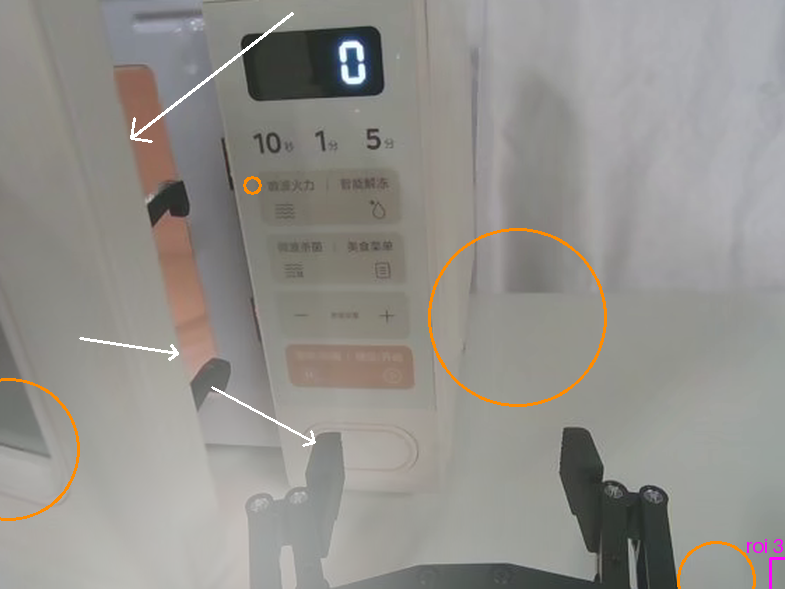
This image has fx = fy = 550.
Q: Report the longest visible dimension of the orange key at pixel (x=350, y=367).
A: roughly 5.9 centimetres
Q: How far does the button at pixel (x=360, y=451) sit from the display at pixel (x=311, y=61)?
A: roughly 18.0 centimetres
